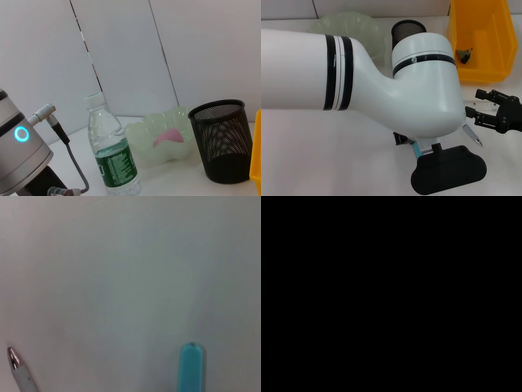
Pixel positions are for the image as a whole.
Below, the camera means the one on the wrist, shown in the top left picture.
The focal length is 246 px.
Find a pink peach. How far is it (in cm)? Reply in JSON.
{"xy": [168, 136], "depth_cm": 48.8}
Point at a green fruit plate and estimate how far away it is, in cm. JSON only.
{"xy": [140, 136], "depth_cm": 58.7}
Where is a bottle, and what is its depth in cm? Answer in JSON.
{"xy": [112, 157], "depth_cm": 38.8}
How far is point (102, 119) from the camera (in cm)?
39.5
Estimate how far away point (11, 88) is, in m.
0.831
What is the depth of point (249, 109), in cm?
53.5
